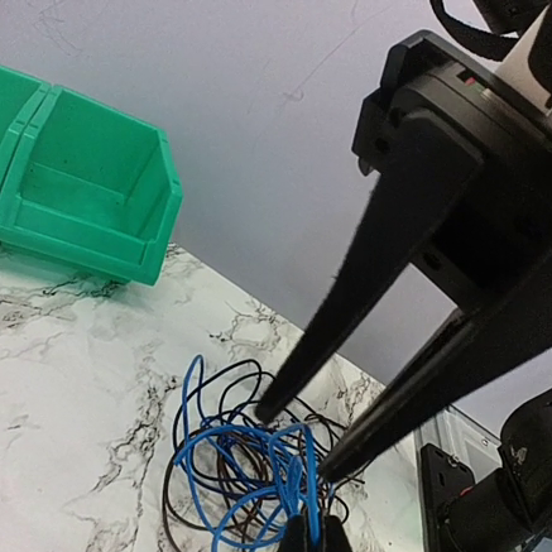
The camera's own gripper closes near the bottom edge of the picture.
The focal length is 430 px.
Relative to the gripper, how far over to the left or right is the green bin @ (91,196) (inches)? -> I'd say 8.1 inches to the left.
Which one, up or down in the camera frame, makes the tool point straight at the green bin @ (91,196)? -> It's up.
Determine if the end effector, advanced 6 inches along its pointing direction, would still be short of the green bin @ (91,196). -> Yes.
